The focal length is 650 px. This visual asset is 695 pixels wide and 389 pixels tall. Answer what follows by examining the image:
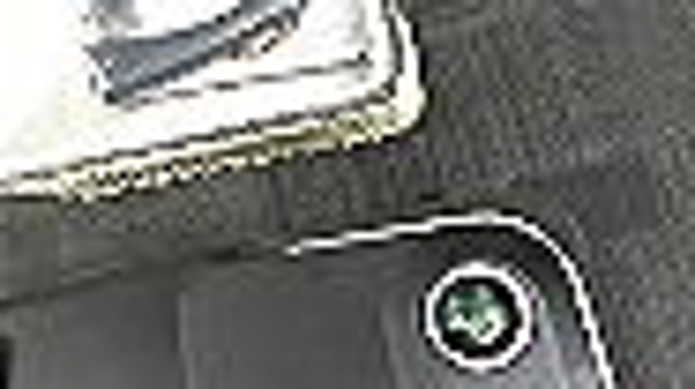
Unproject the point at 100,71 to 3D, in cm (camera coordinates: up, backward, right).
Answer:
(11.8, -61.0, -23.7)

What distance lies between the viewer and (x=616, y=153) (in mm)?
603

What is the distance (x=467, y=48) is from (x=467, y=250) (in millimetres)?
330

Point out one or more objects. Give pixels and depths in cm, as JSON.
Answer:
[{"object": "basket", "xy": [18, 56], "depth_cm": 59.9}, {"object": "floor", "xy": [676, 93], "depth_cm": 59.6}]

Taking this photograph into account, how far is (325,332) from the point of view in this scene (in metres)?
0.37

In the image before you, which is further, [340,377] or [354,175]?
[354,175]

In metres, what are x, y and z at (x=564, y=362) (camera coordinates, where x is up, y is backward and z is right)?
(-0.085, -0.342, 0.110)

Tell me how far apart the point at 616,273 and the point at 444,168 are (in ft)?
0.58

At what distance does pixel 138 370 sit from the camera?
0.44 metres

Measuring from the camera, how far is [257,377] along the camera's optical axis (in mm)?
374

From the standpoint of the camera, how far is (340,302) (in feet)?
1.21

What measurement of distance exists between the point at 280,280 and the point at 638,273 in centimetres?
36.8

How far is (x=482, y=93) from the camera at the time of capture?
629 mm

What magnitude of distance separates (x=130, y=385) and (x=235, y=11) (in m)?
0.33

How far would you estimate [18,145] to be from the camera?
23.04 inches

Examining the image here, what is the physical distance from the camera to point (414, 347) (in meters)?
0.35

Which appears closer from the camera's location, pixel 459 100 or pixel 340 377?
pixel 340 377
